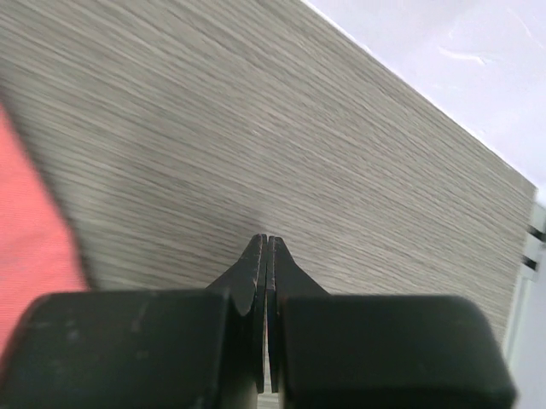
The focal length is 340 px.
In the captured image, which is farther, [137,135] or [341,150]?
[341,150]

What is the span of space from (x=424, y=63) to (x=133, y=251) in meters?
0.185

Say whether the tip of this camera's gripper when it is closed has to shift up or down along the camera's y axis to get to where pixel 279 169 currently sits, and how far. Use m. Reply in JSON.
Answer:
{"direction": "up", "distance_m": 0.036}

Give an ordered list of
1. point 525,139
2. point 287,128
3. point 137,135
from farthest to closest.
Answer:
1. point 525,139
2. point 287,128
3. point 137,135

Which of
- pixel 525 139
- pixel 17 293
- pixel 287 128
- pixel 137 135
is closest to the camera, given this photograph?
pixel 17 293

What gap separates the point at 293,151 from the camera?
0.171 metres

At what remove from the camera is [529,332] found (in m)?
0.317

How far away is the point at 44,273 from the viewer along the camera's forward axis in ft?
0.392

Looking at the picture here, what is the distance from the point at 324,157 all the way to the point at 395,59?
0.077m

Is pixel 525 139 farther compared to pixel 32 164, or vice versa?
pixel 525 139

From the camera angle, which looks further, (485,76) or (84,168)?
(485,76)

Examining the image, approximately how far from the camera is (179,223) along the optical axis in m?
0.145

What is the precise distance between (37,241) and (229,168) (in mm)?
81

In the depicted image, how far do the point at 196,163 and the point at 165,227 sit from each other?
0.031 meters

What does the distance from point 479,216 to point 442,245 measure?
1.83 inches

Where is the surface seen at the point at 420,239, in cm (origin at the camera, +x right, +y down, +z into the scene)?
(9.4, 2.3, 21.4)

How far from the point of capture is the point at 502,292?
0.840ft

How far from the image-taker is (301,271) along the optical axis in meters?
0.102

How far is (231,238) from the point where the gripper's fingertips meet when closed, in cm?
1.8

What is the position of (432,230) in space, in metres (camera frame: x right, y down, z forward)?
(0.104, 0.017, 0.219)

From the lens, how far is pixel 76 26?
0.127 meters

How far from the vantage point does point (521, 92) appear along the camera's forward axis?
18.8cm

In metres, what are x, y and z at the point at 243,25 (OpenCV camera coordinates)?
(-0.015, -0.085, 0.159)

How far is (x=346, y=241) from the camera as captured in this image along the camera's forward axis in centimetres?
18.7

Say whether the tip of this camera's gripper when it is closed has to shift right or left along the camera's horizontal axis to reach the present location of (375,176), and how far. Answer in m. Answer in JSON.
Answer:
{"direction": "right", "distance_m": 0.063}

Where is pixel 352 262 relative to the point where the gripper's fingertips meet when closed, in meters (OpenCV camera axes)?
(0.047, 0.015, 0.039)

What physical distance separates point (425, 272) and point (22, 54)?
0.234 metres
